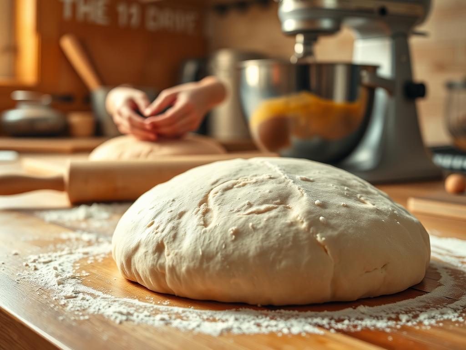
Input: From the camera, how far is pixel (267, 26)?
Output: 214.2 centimetres
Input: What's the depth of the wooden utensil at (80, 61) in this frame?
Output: 200.9 centimetres
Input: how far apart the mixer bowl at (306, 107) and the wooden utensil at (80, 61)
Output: 98.6 centimetres
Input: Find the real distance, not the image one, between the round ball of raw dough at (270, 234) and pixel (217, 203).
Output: 6.5 centimetres
